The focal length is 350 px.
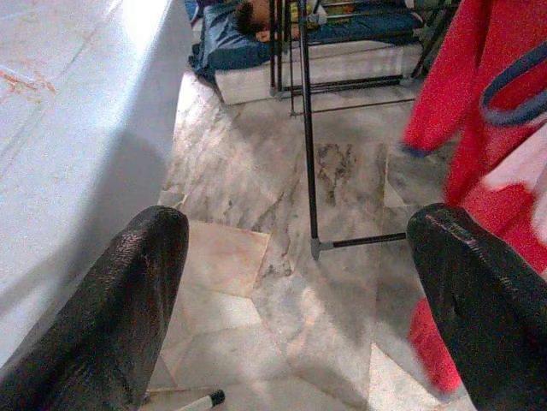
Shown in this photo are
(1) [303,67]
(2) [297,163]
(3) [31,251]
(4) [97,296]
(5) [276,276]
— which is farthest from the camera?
(2) [297,163]

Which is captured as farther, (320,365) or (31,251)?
(320,365)

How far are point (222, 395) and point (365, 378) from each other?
286mm

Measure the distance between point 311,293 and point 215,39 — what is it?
3.108 ft

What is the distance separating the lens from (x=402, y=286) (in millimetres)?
809

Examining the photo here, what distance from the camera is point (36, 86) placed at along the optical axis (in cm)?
16.9

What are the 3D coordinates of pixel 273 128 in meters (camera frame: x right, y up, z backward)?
(-0.009, 0.268, -1.219)

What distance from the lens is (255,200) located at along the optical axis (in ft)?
3.32

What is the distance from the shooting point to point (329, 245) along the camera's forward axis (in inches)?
33.47

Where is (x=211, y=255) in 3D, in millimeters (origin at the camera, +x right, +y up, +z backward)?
(-166, -132, -903)

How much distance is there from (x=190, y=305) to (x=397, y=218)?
0.58 metres

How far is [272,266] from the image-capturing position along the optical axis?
2.858 ft

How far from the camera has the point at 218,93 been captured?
4.504 feet

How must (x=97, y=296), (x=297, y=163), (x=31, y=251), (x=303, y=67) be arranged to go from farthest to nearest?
1. (x=297, y=163)
2. (x=303, y=67)
3. (x=31, y=251)
4. (x=97, y=296)

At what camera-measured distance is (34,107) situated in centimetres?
15.6

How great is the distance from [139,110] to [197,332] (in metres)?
0.71

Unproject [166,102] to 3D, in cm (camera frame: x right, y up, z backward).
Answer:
(-6.2, 5.8, -19.8)

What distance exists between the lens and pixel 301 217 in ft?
3.15

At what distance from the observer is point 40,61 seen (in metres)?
0.19

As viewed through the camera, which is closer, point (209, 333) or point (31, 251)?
point (31, 251)

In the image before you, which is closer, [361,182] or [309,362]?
[309,362]

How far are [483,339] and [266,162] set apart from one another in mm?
1058

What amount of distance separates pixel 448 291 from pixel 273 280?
0.79 metres
